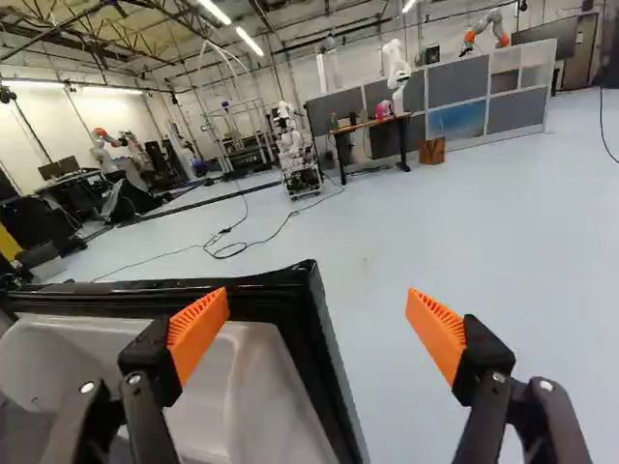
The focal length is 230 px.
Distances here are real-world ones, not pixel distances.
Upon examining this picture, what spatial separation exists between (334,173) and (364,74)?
4.673 meters

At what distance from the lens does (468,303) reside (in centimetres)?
110.3

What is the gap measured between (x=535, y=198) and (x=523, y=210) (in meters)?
0.255

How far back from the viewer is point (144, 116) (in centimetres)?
688.4

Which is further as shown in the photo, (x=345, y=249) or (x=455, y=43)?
(x=455, y=43)

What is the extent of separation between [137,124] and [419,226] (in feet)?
27.849

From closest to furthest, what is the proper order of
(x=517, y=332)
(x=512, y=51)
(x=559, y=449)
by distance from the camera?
(x=559, y=449) < (x=517, y=332) < (x=512, y=51)

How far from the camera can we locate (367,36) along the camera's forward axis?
20.294ft

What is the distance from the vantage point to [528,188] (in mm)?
2025

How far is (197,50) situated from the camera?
6.209 meters

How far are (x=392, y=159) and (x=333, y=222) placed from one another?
209.6 centimetres

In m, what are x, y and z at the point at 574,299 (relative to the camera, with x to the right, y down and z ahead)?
(1.129, 0.255, 0.995)

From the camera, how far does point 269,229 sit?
248.1 centimetres

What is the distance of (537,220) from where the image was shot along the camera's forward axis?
1573 mm

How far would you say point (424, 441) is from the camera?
0.684m

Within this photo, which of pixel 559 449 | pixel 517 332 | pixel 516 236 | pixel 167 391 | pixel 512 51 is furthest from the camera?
pixel 512 51

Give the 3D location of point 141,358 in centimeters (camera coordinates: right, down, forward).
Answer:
(-8.1, 5.3, 10.4)

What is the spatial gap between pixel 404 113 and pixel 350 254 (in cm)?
234.8

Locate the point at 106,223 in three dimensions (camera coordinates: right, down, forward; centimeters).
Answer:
(-392.7, -33.0, 421.8)

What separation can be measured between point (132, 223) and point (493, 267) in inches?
201.53

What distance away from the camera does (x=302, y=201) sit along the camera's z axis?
307.7 cm

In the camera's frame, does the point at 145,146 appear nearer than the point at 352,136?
No

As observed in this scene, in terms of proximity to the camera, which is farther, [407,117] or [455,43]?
[455,43]
